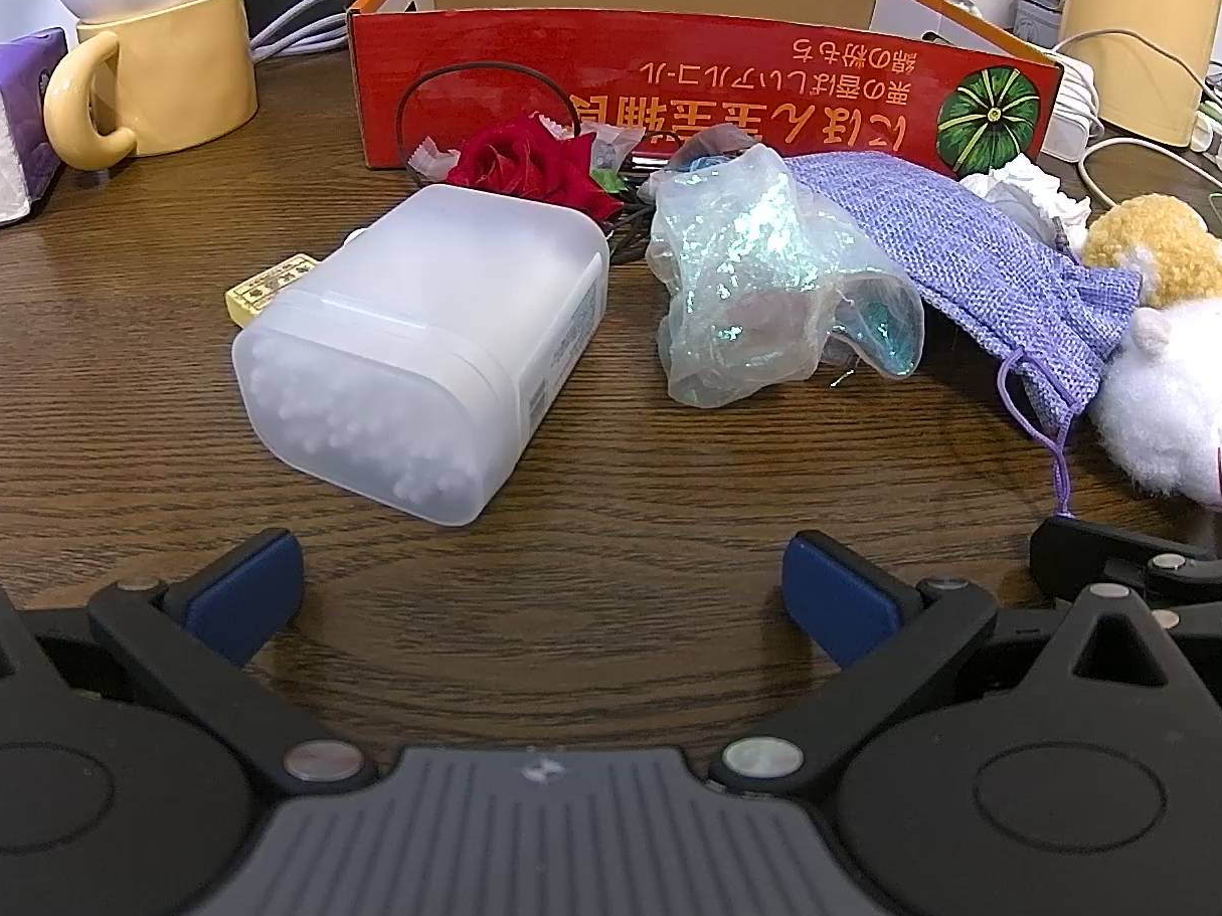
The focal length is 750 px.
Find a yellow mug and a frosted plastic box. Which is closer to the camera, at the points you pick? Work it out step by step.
Yellow mug: at (167, 79), depth ~ 32.1 cm
Frosted plastic box: at (401, 375), depth ~ 14.5 cm
Compare the depths: 14.5 < 32.1
Closer: frosted plastic box
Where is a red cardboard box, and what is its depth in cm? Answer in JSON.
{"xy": [815, 57], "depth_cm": 27.8}
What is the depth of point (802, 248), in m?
0.165
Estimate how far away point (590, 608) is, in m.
0.147
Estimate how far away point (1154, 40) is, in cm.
38.5
